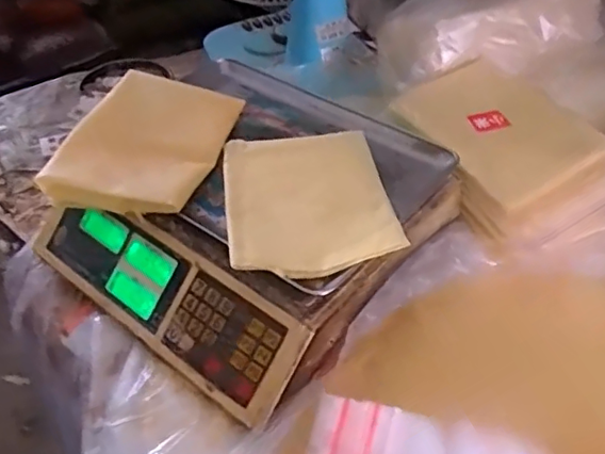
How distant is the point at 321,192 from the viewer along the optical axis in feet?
1.892

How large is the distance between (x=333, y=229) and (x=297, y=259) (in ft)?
0.166

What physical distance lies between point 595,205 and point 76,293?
54.3 cm

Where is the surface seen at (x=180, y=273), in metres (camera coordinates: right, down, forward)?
(-0.112, 0.043, 0.557)

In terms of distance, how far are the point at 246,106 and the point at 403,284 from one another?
0.861ft

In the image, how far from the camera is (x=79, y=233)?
0.621 meters

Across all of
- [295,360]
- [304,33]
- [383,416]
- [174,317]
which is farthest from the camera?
[304,33]

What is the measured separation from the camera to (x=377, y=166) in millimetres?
615

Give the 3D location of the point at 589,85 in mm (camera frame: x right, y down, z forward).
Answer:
(351, -173, 751)

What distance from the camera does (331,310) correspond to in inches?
20.10

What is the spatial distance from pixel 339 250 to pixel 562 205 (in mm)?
257

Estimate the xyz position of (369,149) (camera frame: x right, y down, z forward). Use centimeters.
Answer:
(6.7, -7.8, 61.4)

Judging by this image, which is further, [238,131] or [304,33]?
[304,33]

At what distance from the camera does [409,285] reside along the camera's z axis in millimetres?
605

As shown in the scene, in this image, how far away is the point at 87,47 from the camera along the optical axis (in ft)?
5.732

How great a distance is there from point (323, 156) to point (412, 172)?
3.57 inches

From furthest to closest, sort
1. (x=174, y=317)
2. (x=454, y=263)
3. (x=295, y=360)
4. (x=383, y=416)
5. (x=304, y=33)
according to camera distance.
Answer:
(x=304, y=33) → (x=454, y=263) → (x=174, y=317) → (x=295, y=360) → (x=383, y=416)

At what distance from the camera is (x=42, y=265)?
65.3 cm

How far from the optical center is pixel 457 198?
24.84 inches

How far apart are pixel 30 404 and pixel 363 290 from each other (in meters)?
0.786

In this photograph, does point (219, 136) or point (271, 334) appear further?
point (219, 136)

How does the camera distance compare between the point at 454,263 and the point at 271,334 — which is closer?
the point at 271,334

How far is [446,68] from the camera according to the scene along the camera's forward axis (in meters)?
0.739
